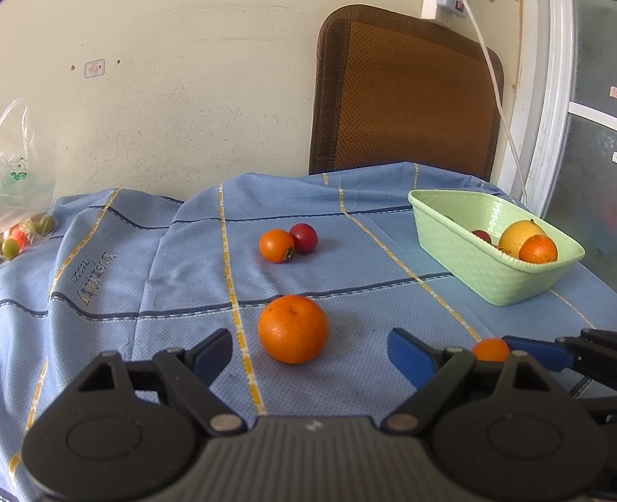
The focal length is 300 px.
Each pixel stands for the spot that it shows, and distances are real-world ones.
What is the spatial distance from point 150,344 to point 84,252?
14.0cm

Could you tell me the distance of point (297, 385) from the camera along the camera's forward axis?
0.15m

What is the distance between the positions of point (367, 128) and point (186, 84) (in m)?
0.26

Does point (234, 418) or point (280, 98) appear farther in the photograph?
point (280, 98)

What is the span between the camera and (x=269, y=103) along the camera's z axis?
1.225 feet

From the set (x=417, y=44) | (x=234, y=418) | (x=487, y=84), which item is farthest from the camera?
(x=487, y=84)

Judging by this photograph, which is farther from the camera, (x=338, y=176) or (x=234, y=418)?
(x=338, y=176)

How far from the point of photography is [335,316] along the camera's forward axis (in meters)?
0.20

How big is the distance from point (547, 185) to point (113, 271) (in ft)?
2.22

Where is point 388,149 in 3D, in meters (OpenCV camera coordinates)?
(0.121, -0.156, 0.431)

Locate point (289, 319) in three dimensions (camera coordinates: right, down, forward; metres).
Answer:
(-0.010, 0.036, 0.153)

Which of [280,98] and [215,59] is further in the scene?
[280,98]

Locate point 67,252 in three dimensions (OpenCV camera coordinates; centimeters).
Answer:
(-21.5, -0.1, 20.2)

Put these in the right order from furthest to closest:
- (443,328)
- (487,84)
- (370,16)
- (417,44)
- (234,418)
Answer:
(487,84) → (417,44) → (370,16) → (443,328) → (234,418)

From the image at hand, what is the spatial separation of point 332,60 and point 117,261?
1.145 feet

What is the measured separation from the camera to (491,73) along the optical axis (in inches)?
12.11

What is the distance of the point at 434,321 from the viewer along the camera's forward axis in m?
0.20

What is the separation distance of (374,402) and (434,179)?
16.40 inches

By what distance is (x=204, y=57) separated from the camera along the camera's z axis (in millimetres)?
316

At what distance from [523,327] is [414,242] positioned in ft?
0.50

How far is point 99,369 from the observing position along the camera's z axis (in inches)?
2.97

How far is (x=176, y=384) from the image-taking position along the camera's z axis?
7.1 centimetres

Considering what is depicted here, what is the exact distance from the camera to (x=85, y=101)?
0.945 feet
